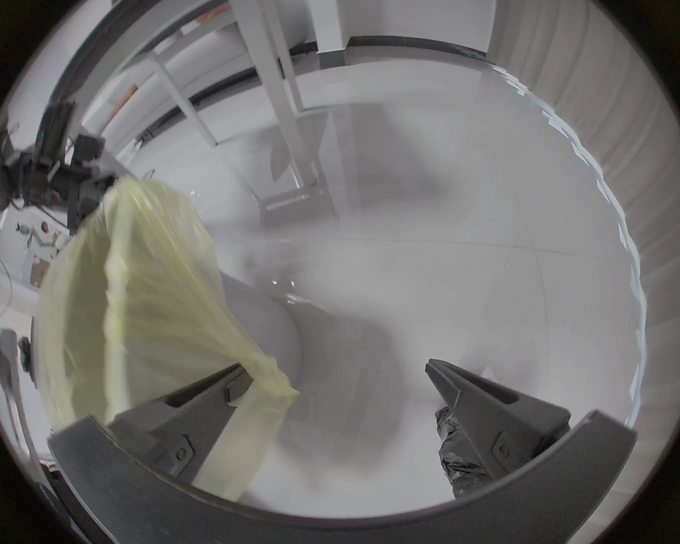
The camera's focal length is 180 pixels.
Tell me the distance from the viewpoint to the spot at pixel (305, 328). Tell me briefly.

Around 27.1 cm.

Tell me which of the spot at pixel (409, 161) and the spot at pixel (331, 406) is more distant from the lens. Tell me briefly.

The spot at pixel (409, 161) is further.

what is distance of the spot at pixel (256, 111) to the camera
Tell me briefly.

Its depth is about 54.3 cm.

Calculate the distance from the spot at pixel (396, 348) to the spot at pixel (280, 277). Tell me briefly.

roughly 21.6 cm

